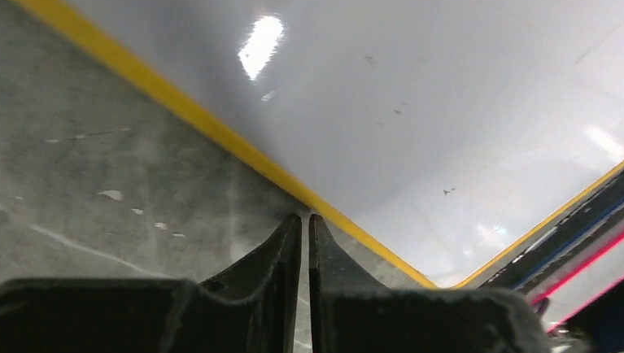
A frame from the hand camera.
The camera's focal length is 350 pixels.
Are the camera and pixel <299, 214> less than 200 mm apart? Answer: Yes
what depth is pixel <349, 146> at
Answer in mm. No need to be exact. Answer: About 138 mm
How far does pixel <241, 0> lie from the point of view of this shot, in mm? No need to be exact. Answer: About 89 mm
